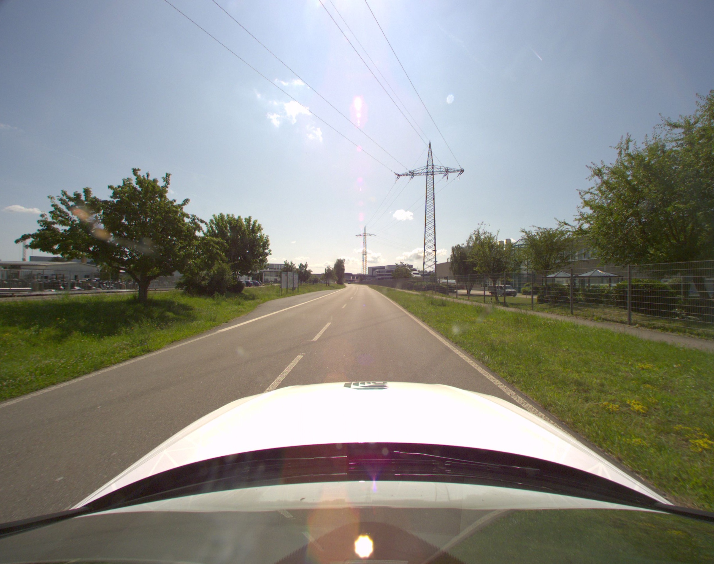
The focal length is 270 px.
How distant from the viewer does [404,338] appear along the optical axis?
23.5 ft

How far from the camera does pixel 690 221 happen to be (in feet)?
26.1

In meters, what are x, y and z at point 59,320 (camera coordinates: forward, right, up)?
(7.82, -8.87, -1.15)

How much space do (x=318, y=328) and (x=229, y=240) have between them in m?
19.2

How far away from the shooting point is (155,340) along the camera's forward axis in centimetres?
695

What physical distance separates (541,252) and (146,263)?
19722 millimetres

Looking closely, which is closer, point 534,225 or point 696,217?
point 696,217

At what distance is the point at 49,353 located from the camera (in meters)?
5.55

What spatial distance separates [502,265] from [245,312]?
58.8 feet

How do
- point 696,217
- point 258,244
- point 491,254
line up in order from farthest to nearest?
point 258,244
point 491,254
point 696,217

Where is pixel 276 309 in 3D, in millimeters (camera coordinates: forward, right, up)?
(15244, -4878, -1656)

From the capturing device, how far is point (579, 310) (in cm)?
1216

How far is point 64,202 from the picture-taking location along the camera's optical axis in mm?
10075

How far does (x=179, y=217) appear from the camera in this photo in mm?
12316

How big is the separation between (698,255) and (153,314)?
63.4ft

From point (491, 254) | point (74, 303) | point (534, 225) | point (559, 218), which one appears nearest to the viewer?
point (74, 303)

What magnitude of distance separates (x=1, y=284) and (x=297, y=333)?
30.2 meters

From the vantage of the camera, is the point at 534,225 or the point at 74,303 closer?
the point at 74,303

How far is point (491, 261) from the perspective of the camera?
20.3 meters

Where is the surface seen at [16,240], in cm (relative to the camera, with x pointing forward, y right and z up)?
(875, -1131, 129)

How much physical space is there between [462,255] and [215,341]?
143ft

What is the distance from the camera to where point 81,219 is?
1058 cm

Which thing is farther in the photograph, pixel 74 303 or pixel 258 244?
pixel 258 244
